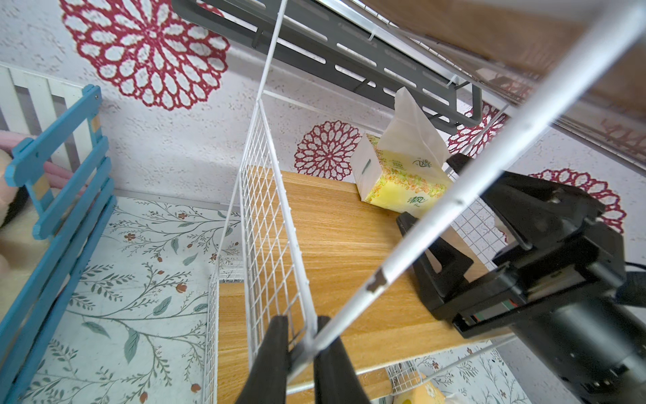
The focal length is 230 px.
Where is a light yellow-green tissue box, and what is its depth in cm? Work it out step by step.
Location: (402, 184)
Edges: (384, 208), (408, 155)
Size in pixels = sqrt((408 - 384)^2 + (208 - 155)^2) = 58 px
Real size ≈ 6.6 cm
Depth = focal length * real size / size in pixels = 230 * 6.6 / 58 = 26.2 cm
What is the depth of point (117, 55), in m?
0.32
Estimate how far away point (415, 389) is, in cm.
36.2
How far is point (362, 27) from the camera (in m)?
0.34
